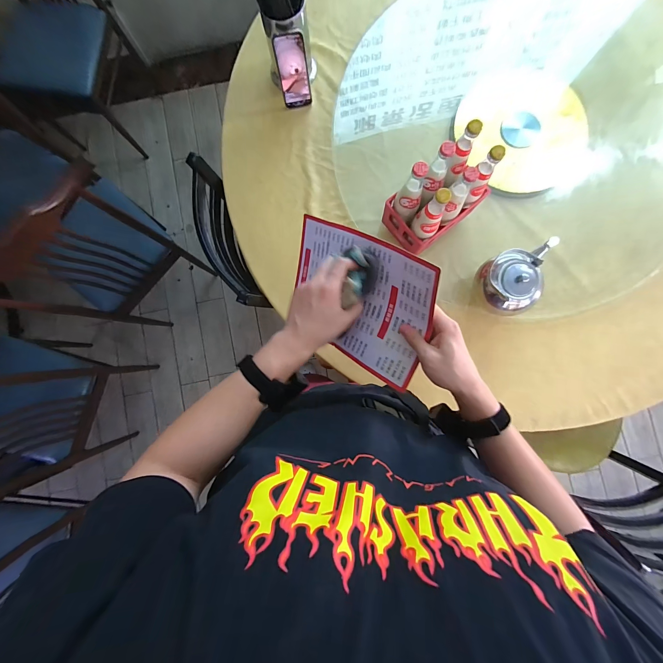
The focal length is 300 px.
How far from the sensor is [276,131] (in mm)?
805

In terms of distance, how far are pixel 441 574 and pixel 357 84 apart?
2496mm

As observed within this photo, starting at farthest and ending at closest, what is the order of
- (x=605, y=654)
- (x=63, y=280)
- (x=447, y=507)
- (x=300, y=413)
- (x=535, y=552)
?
1. (x=63, y=280)
2. (x=300, y=413)
3. (x=447, y=507)
4. (x=535, y=552)
5. (x=605, y=654)

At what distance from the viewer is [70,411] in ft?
3.408

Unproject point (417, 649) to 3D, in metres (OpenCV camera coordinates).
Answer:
(0.046, 0.170, 0.158)

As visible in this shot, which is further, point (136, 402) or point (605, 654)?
point (136, 402)

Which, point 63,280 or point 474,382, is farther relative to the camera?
point 63,280

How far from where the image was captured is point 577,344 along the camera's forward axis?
750mm

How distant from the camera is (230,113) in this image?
79.6 centimetres

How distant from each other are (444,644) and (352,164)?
88.6 centimetres

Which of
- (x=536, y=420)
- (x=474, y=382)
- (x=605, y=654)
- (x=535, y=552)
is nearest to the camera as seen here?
(x=605, y=654)

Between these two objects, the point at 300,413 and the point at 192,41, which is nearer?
the point at 300,413

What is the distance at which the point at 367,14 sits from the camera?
79.9cm

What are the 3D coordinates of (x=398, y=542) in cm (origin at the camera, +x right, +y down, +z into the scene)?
(5.1, 16.2, 22.8)

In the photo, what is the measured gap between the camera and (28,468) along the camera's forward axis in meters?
1.065

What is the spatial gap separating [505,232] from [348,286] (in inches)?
23.90

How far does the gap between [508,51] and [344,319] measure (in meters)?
2.320

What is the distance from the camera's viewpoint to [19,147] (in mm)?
1017

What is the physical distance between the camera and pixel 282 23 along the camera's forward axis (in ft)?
2.231

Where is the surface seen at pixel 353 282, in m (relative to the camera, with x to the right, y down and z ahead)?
(0.031, -0.069, 0.414)

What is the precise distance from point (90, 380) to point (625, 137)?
1824 mm

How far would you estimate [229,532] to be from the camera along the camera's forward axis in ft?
0.677

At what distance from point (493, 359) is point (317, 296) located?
23.55 inches
